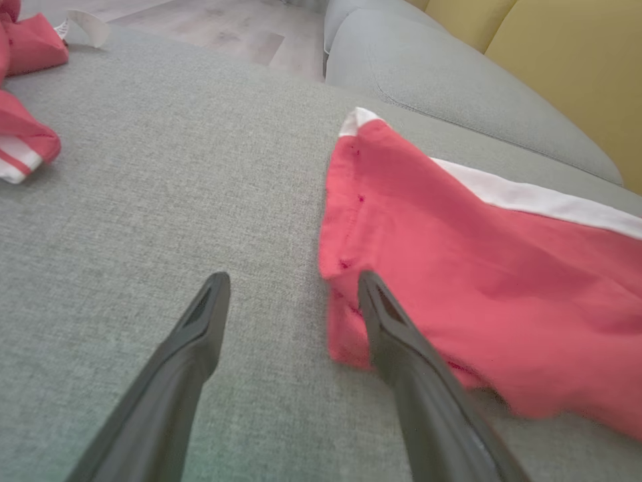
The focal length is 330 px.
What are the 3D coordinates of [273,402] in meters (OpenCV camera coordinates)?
(-0.016, 0.054, 0.106)

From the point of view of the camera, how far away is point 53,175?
137 mm

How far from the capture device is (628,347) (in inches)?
5.50

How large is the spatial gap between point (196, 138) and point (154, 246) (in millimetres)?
87

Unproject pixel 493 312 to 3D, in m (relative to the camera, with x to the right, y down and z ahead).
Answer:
(0.075, 0.032, 0.147)

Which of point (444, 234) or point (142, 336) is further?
point (444, 234)

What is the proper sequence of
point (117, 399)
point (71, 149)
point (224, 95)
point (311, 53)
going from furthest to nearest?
point (311, 53) → point (224, 95) → point (71, 149) → point (117, 399)

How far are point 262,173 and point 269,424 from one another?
0.422 feet

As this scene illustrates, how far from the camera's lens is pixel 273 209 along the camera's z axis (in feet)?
0.54

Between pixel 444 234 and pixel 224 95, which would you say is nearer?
pixel 444 234

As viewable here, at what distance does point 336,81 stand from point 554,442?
0.93 m

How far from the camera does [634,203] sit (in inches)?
14.79

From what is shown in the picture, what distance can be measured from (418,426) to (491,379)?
0.231 feet

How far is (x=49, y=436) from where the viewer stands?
0.08m

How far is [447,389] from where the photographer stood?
68mm

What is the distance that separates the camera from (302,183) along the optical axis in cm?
18.9

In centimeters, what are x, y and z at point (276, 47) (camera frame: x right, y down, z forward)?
(-24.8, -107.3, 183.0)

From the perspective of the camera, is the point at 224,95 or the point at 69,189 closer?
the point at 69,189

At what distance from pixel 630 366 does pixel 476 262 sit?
71 mm

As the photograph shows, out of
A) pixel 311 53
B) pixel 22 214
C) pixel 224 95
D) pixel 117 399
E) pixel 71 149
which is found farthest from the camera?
pixel 311 53

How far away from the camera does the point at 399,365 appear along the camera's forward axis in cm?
7.9

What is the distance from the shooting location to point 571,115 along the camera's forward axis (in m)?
0.90

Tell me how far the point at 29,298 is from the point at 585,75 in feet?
3.96
